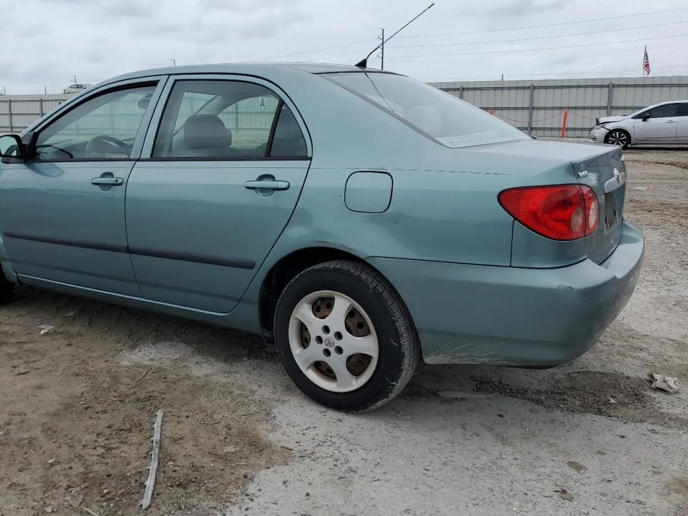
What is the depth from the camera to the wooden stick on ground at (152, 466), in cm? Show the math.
Edge pixels: (161, 409), (145, 510)
Physical size parallel to the image plane ≈ 38.2 cm
Size in pixels = sqrt((161 - 145)^2 + (510 - 409)^2) = 102 px
Focal length ≈ 660 px
Distance = focal length * physical size / size in pixels = 660 * 38.2 / 102 = 247.2 cm
